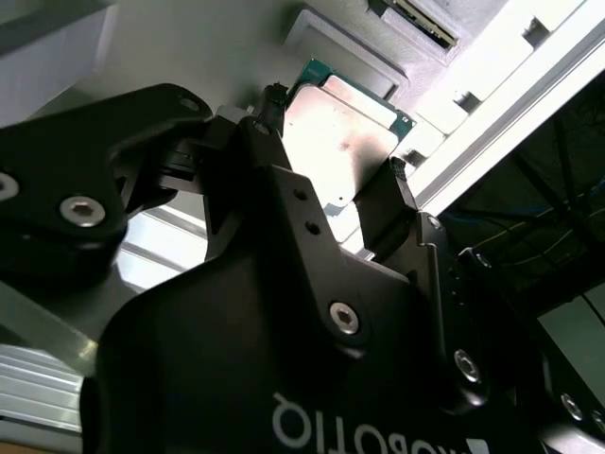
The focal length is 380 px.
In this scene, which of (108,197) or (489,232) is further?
(489,232)

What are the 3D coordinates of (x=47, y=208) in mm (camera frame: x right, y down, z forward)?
(-41, -3, 60)

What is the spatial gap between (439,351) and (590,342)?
1267 millimetres

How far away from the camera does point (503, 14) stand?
170 mm

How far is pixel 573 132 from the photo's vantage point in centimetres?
109.4

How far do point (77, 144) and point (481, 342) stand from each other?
3.82 inches

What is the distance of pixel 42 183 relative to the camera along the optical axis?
6.3cm

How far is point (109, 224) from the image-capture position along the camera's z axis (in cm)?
6.4

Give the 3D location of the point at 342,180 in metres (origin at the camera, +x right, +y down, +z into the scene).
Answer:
(0.018, -0.019, 0.161)

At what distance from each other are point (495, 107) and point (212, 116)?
0.525 ft

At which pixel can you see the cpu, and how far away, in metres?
(345, 142), 0.151 metres

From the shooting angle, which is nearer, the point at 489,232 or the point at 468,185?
the point at 468,185

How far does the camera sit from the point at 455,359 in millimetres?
77

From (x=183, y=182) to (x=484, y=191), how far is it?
126.6 cm

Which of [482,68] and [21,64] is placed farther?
[482,68]

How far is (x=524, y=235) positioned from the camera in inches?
52.60

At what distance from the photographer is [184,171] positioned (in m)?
0.110

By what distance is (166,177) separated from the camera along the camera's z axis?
0.109m
